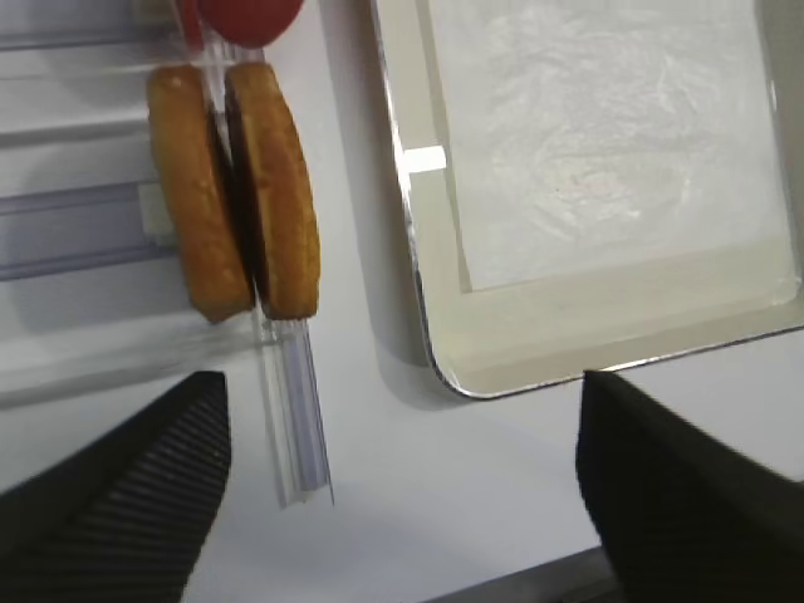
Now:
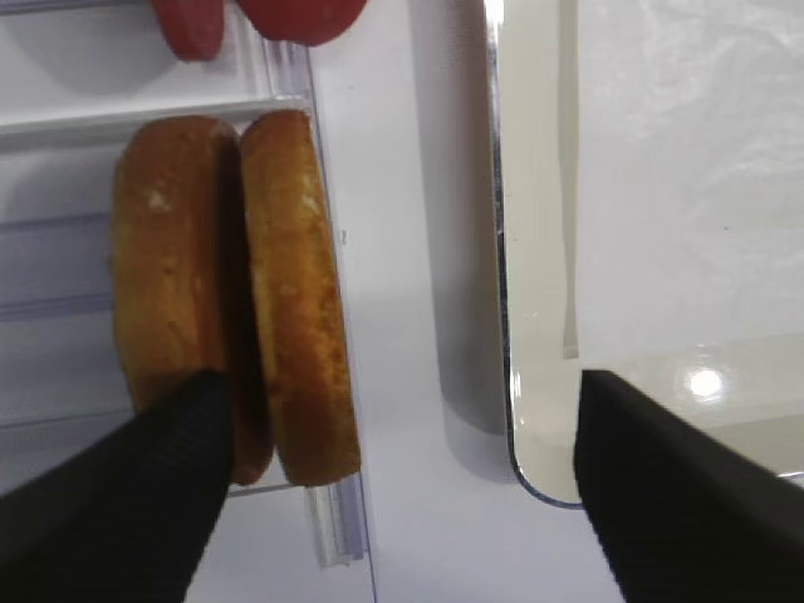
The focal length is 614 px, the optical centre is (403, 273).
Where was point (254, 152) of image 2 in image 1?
[236, 68]
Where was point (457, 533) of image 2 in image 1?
[398, 463]
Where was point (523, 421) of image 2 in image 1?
[439, 350]
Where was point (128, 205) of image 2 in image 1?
[160, 85]
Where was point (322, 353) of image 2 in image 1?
[289, 158]
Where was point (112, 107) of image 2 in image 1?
[113, 111]
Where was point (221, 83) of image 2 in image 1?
hidden
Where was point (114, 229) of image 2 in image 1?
[150, 98]
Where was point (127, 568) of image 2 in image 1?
on the gripper
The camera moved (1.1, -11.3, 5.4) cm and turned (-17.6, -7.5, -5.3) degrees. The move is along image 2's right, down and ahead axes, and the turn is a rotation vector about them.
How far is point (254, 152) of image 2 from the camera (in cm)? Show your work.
Same point in image 1: (236, 68)
Lens distortion: small
With the camera's turn undone = (236, 68) rotated by (17.6, 7.5, 5.3) degrees = (331, -178)
Shift in y = -178 − 152 = -330 px
Pixels from centre = -178 − 273 = -451 px
Depth = (focal length × move down − pixels from centre × move ahead) / shift = (614 × (-11.3) − (-451) × 5.4) / (-330) = (-6938.2 − (-2435.4)) / (-330) = -4502.8 / (-330) = 13.6 cm
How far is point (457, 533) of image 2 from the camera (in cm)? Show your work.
Same point in image 1: (398, 463)
Lens distortion: small
With the camera's turn undone = (398, 463) rotated by (17.6, 7.5, 5.3) degrees = (469, 272)
Shift in y = 272 − 533 = -261 px
Pixels from centre = 272 − 273 = -1 px
Depth = (focal length × move down − pixels from centre × move ahead) / shift = (614 × (-11.3) − (-1) × 5.4) / (-261) = (-6938.2 − (-5.4)) / (-261) = -6932.8 / (-261) = 26.6 cm
